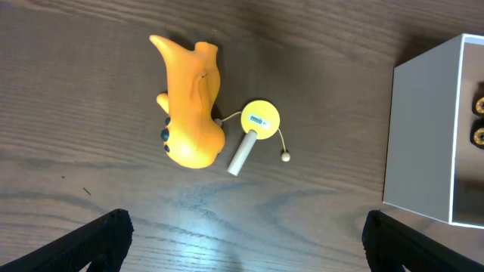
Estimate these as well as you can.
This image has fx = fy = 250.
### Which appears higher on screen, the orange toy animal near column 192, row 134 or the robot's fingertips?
the orange toy animal near column 192, row 134

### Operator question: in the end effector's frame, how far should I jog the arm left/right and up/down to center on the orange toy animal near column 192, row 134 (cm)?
5 centimeters left, 4 centimeters down

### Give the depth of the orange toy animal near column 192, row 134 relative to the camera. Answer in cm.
about 25 centimeters

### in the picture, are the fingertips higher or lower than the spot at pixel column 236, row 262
higher

